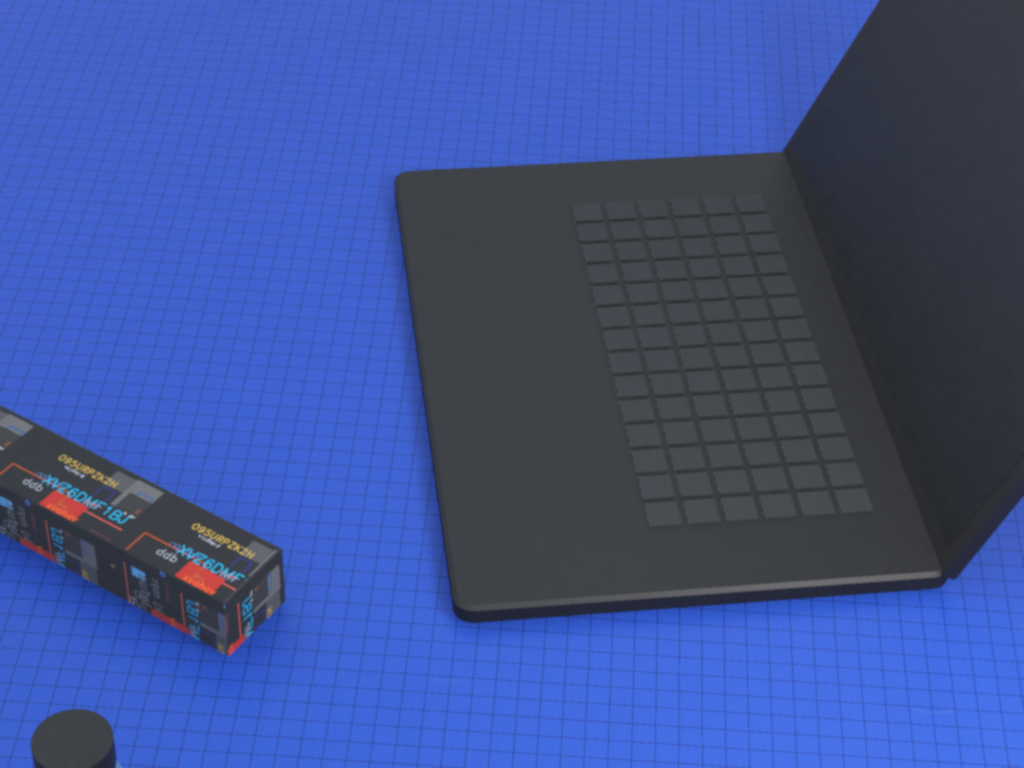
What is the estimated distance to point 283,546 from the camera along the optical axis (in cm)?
105.1

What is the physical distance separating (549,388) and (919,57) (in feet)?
0.90

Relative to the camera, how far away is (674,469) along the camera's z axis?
1.08m

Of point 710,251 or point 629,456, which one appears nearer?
point 629,456

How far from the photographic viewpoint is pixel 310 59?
4.520 feet

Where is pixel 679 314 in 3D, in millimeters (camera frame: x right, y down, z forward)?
(90, -38, 1173)

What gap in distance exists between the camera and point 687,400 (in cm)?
112.1

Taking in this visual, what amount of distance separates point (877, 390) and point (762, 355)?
64 mm

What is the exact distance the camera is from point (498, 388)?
1.12m

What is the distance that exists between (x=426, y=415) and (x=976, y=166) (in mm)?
306

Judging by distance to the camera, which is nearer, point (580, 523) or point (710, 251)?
point (580, 523)

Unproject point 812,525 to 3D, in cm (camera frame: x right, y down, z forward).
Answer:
(14.6, 6.9, 105.4)

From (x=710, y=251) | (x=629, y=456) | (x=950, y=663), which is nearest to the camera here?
(x=950, y=663)

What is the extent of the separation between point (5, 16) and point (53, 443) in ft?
1.51

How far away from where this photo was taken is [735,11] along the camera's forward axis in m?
1.44

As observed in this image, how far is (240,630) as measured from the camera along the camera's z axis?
99.6 cm

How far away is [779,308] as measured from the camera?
1.18 metres

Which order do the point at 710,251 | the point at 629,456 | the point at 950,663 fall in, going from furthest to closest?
the point at 710,251
the point at 629,456
the point at 950,663

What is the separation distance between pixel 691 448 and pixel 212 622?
261 mm

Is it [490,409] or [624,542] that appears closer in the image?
[624,542]

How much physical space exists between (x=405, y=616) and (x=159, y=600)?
114mm

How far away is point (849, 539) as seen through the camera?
1.05m

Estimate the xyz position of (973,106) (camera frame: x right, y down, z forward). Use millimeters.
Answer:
(236, -142, 1113)
